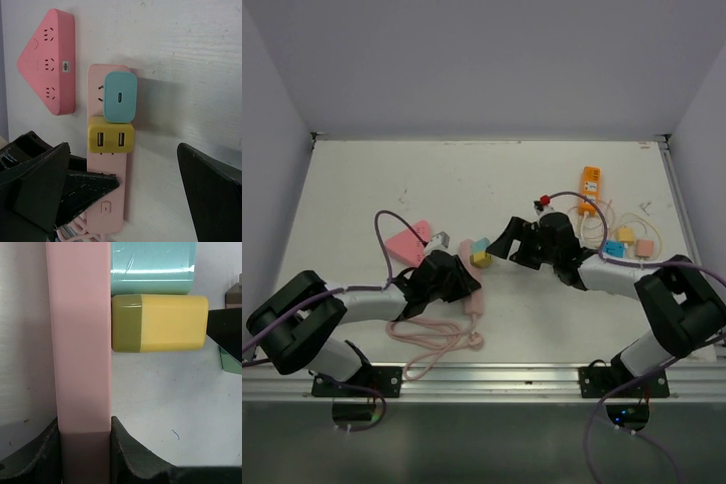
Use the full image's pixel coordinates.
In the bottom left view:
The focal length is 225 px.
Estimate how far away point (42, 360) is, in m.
0.13
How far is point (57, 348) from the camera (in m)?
0.10
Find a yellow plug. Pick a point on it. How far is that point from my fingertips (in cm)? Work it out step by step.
Where the fingertips would meet: pixel (88, 419), depth ≈ 14.8 cm
Yellow plug: pixel (160, 323), depth ≈ 11.0 cm
Ahead = object depth - fingertip depth = 11.0 - 14.8 = -3.8 cm
Right of the fingertips ≈ 3.7 cm
Down from the fingertips ≈ -5.3 cm
Straight-line distance = √(ahead² + right² + down²) = √((-3.8)² + 3.7² + (-5.3)²) = 7.5 cm
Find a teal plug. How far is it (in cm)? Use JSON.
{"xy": [154, 265], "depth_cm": 11.0}
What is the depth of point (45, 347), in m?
0.13
